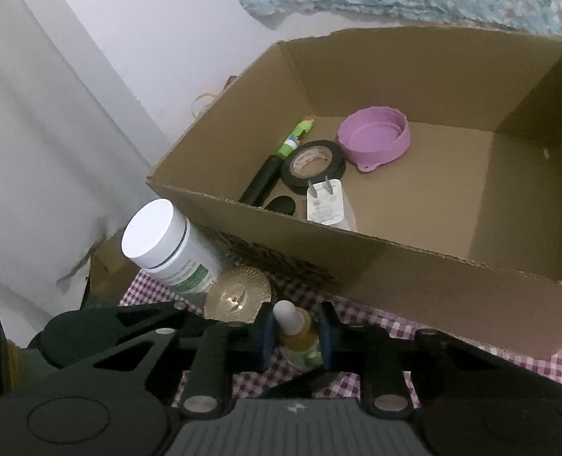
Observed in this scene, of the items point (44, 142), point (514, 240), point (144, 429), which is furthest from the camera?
point (44, 142)

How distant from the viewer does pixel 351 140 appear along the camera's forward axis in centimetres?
31.1

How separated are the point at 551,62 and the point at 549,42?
0.73 inches

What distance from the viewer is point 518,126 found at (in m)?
0.239

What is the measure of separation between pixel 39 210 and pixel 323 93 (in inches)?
39.81

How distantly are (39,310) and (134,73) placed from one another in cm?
91.3

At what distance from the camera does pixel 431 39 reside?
0.230 meters

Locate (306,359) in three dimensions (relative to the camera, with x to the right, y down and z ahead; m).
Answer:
(0.011, 0.058, 0.137)

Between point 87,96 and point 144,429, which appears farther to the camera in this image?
point 87,96

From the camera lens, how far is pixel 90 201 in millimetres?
1021

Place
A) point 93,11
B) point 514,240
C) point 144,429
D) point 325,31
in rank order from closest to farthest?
point 144,429
point 514,240
point 93,11
point 325,31

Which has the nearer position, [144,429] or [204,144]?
[144,429]

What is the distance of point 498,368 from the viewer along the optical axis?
61mm

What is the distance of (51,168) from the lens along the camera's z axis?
0.870 metres

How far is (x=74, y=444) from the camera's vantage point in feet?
0.126

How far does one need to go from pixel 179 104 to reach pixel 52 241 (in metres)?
0.655

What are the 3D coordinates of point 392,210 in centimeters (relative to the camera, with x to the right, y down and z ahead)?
(9.2, -1.5, 26.3)

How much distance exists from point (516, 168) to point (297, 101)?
0.793ft

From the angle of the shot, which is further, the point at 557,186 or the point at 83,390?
the point at 557,186

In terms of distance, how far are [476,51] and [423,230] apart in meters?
0.164

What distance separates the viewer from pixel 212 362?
7.3 cm

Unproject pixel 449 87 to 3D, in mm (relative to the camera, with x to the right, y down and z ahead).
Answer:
(156, -133, 259)

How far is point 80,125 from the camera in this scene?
35.21 inches
